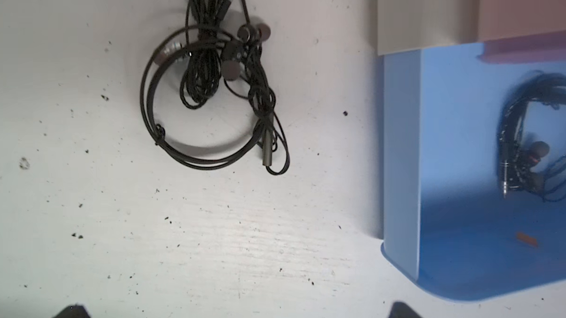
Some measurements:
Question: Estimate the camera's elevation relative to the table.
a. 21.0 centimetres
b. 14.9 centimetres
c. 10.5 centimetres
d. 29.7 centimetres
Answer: a

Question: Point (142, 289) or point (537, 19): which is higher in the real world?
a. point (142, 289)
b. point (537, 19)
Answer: b

